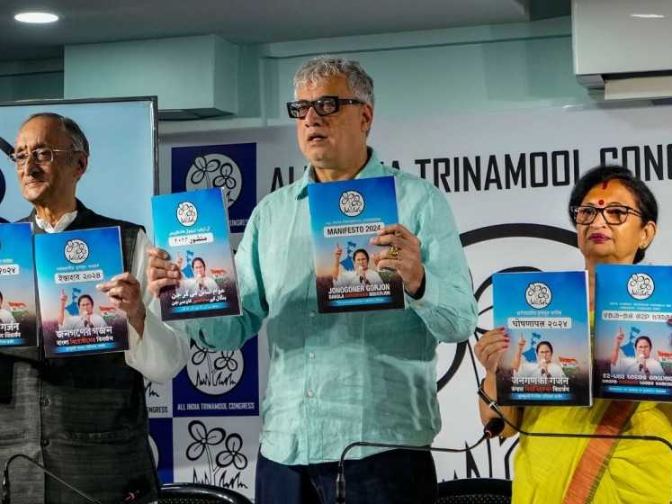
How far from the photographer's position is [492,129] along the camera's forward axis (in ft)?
14.6

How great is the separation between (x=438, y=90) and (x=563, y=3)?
1.98 feet

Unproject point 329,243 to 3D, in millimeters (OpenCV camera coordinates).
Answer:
(-13, -18, 2332)

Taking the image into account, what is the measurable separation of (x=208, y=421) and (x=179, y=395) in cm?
17

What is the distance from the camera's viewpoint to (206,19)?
171 inches

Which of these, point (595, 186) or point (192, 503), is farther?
point (192, 503)

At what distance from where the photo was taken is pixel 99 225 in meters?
2.85

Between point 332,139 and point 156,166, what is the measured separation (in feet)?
4.31

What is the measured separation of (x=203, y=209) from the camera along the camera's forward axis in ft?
8.04

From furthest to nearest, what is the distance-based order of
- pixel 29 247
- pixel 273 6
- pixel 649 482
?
pixel 273 6 > pixel 29 247 > pixel 649 482

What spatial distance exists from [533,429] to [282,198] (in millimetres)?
776

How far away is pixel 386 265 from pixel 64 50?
2961mm

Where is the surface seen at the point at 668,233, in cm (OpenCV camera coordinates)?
(126, -7, 424)

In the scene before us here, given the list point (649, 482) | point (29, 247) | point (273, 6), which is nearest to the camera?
point (649, 482)

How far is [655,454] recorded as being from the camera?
2.20 metres

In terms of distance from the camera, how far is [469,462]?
439cm

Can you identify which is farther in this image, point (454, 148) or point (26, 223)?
point (454, 148)

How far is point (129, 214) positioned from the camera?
3638mm

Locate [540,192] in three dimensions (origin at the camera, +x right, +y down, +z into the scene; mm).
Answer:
(800, -234, 4396)

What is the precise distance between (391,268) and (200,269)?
440 millimetres

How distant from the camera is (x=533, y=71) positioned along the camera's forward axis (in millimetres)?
4502

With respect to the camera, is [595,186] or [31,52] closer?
[595,186]

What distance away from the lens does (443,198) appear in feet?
8.25
